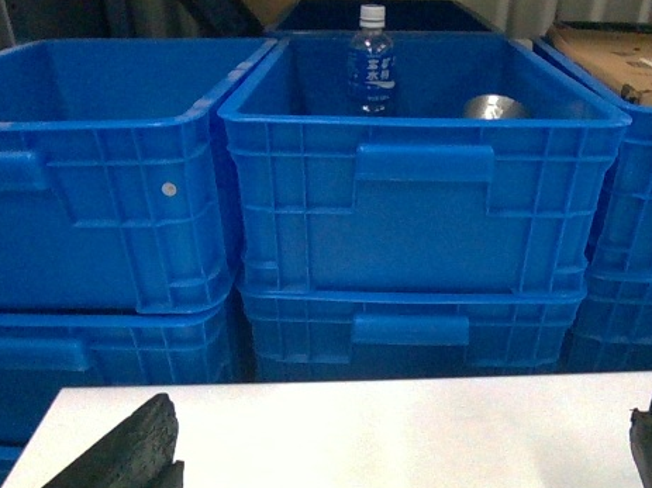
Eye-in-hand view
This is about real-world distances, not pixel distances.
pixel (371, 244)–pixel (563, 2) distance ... 175.6 centimetres
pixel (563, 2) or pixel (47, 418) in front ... pixel (47, 418)
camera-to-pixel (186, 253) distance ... 45.3 centimetres
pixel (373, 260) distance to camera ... 48.5 centimetres
